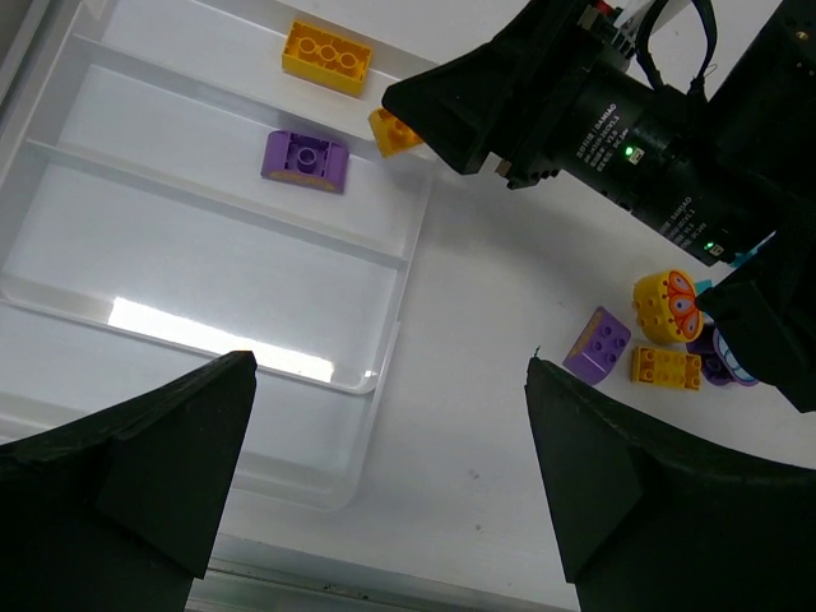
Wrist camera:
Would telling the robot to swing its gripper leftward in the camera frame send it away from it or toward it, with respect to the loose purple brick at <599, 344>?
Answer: away from it
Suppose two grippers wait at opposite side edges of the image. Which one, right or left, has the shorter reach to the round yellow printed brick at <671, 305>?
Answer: right
